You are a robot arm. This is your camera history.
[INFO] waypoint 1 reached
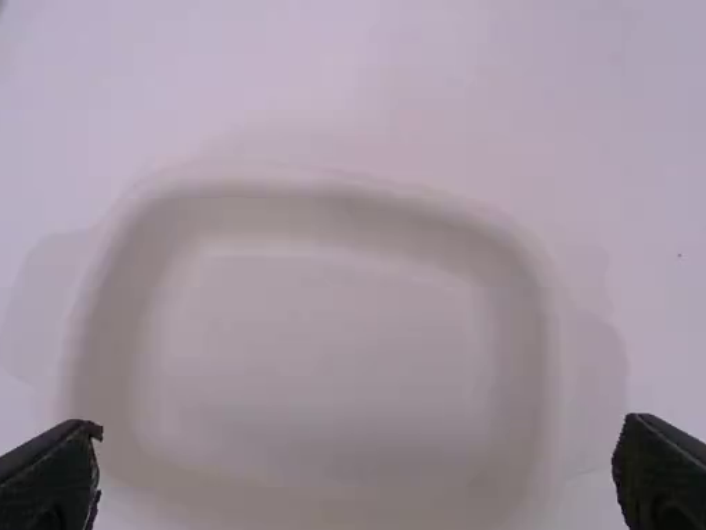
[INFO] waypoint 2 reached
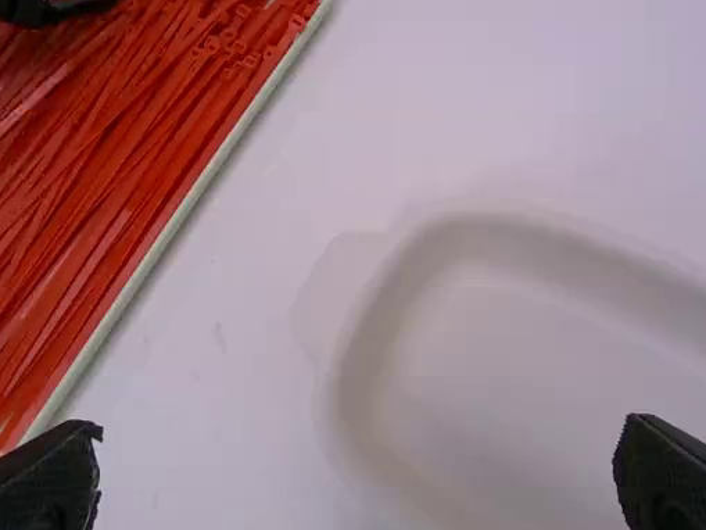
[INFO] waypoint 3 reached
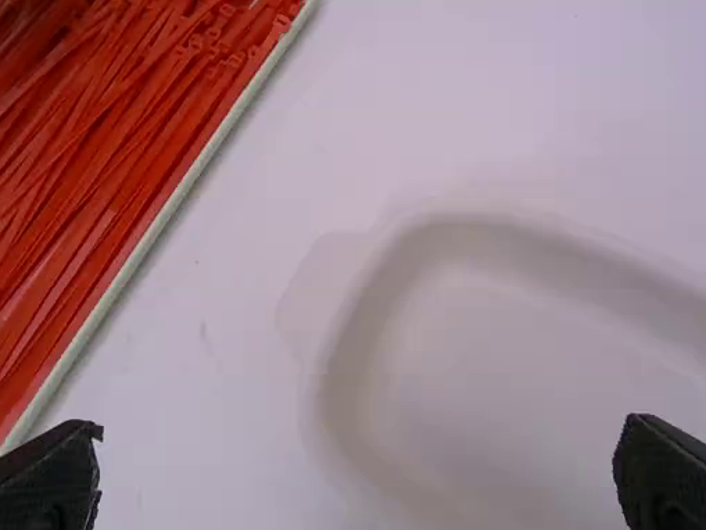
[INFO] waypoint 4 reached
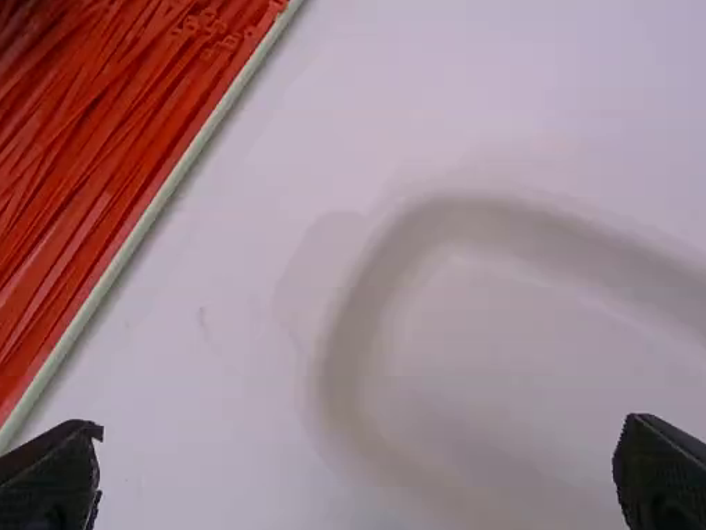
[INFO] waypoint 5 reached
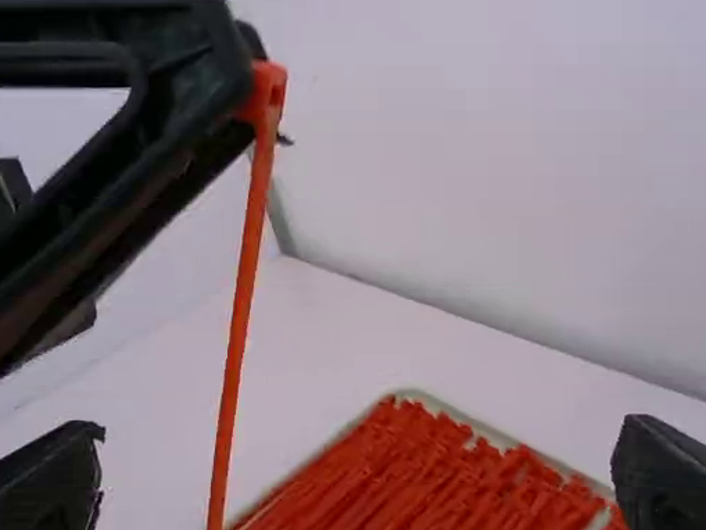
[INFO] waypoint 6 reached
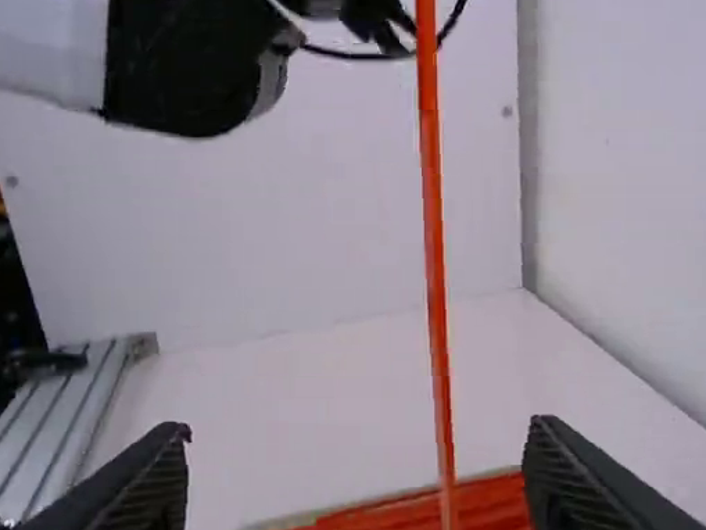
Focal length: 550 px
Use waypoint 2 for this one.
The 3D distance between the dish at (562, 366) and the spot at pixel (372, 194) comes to 5.1 inches.
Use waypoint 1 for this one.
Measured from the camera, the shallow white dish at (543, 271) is 8.7 inches away.
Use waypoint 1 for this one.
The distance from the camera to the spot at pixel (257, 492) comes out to 8.8 inches.
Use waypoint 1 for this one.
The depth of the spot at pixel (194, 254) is 10.0 inches.
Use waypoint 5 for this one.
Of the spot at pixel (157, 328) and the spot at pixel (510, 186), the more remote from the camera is the spot at pixel (157, 328).
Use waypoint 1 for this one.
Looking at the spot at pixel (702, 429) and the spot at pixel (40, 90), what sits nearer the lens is the spot at pixel (702, 429).
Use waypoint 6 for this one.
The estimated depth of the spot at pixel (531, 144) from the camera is 34.2 inches.
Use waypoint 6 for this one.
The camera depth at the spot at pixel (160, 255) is 31.9 inches.
